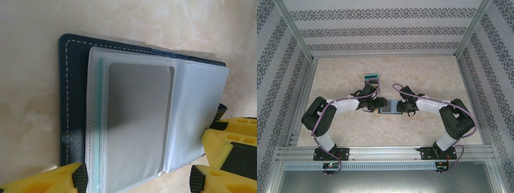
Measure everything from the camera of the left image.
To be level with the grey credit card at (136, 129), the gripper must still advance 3 centimetres.
